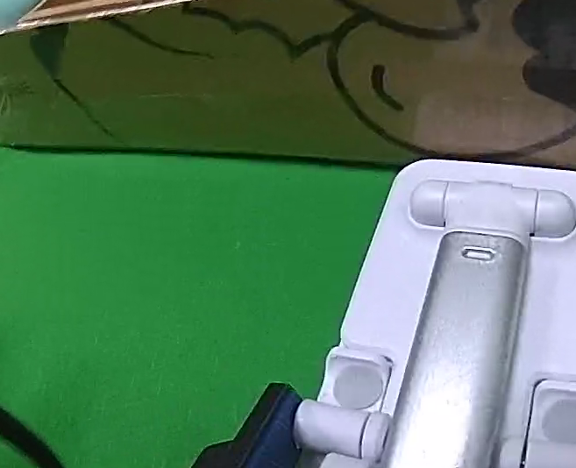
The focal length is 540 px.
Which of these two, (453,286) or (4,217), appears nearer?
(453,286)

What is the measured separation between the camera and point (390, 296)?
0.426ft

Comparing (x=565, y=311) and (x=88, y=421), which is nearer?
(x=565, y=311)

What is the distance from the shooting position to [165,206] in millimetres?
208

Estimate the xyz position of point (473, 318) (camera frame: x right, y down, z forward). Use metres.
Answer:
(0.040, 0.019, 0.113)

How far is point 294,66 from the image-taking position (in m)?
0.157

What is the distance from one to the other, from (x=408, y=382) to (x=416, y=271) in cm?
3.2

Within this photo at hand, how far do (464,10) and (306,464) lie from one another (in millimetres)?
113

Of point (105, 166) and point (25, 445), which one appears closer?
point (25, 445)

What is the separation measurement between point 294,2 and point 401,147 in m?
0.058

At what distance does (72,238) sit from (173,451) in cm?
11.0

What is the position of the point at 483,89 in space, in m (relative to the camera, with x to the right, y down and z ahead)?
(0.051, -0.040, 0.136)

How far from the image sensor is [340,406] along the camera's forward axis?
0.379ft

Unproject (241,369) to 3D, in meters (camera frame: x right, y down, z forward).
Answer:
(-0.014, 0.038, 0.152)

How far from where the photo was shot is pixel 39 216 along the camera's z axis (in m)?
0.237

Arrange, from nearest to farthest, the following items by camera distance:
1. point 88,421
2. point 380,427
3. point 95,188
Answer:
point 380,427
point 88,421
point 95,188

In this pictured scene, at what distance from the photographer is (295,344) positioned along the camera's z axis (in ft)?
0.496

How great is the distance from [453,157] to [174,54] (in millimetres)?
97

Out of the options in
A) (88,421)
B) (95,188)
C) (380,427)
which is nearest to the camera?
(380,427)

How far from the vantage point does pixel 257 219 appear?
0.187m

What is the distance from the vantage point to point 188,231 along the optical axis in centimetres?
19.5

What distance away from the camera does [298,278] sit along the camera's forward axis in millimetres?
165

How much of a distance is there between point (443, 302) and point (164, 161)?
14.7cm
